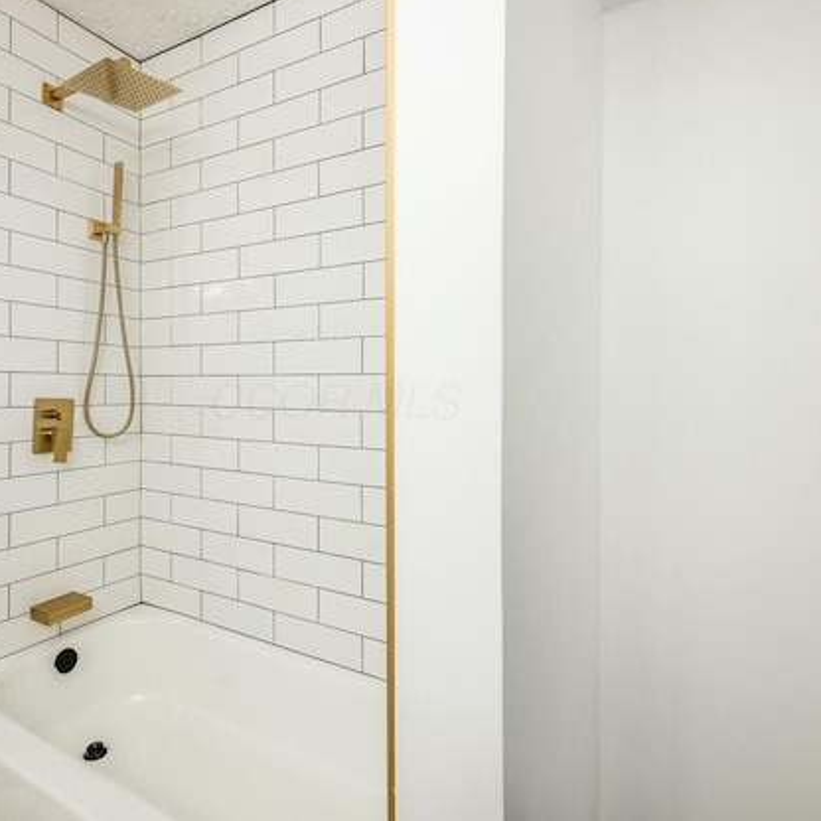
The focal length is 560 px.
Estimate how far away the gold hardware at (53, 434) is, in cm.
173.2
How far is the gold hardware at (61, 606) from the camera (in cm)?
172.8
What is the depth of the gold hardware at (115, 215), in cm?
186.4
